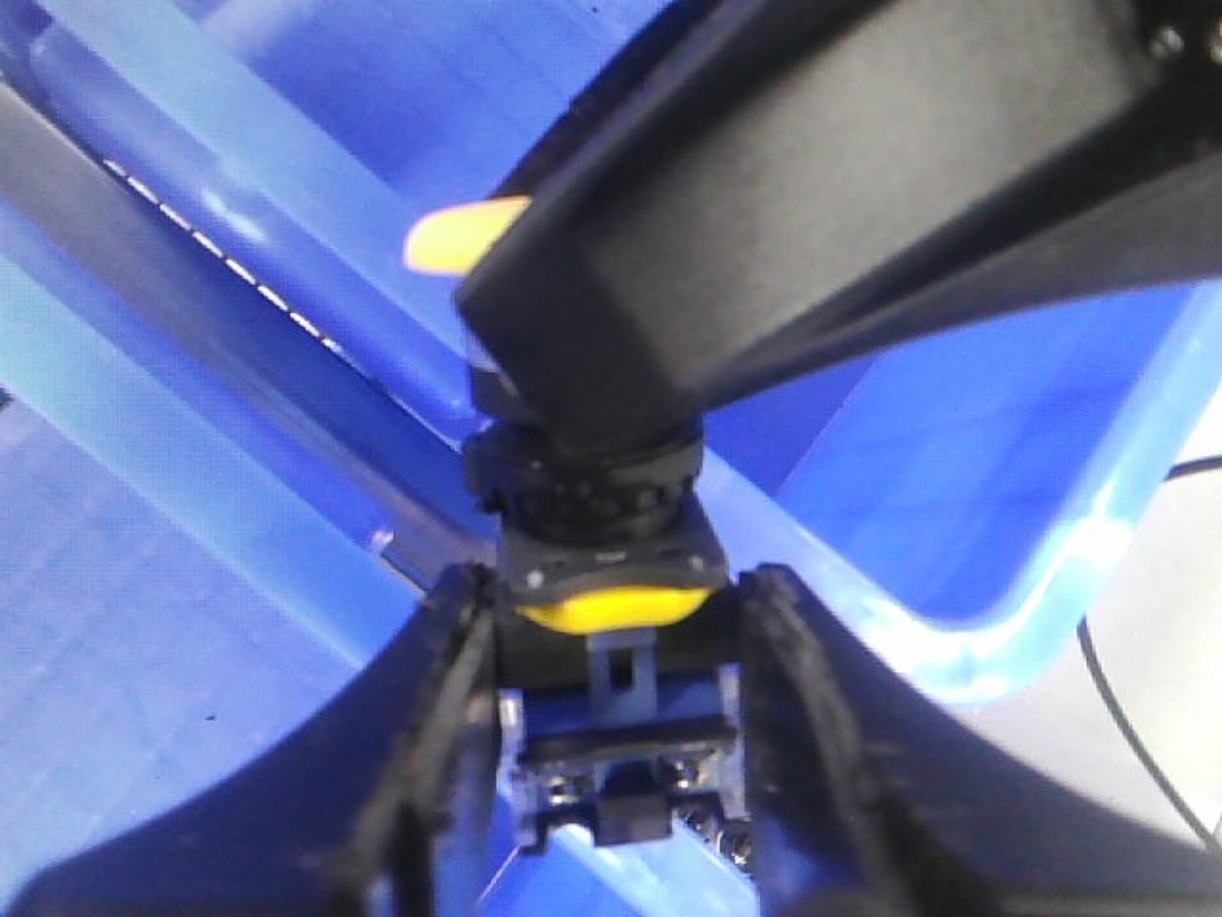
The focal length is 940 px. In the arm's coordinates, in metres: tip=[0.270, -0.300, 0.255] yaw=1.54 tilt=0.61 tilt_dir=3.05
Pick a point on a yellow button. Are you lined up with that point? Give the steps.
Yellow button: at (611, 608)
Spot straight below the gripper: (609, 688)
Error right in the image: about -0.001 m
Error up in the image: about 0.009 m
Image right, in the arm's axes = (cos(yaw), sin(yaw)) = (cos(1.54), sin(1.54)) = (0.031, 1.000)
Image up, in the arm's axes = (-sin(yaw), cos(yaw)) = (-1.000, 0.031)
Move = error right * image right + error up * image up = -0.001 * (0.031, 1.000) + 0.009 * (-1.000, 0.031) = (-0.009, -0.001) m
New position = tip + move = (0.270, -0.300) + (-0.009, -0.001) = (0.261, -0.301) m
Distance to move = sqrt((-0.009)^2 + (-0.001)^2) = 0.009 m
Lined up (within 0.02 m)? 0.009 < 0.02, so yes
